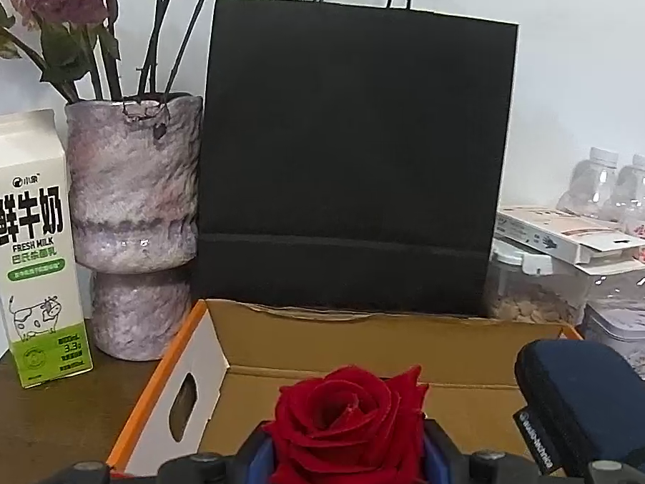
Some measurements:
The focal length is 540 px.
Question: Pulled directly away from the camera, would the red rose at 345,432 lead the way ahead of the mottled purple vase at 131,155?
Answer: no

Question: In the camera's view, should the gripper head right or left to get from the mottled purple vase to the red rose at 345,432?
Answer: right

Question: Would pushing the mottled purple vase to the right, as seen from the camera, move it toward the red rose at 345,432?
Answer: yes

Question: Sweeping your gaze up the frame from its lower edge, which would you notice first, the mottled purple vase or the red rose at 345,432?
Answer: the red rose

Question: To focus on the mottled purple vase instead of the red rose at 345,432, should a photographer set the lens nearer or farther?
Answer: farther

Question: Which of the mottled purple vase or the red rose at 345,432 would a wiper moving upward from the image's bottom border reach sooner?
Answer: the red rose

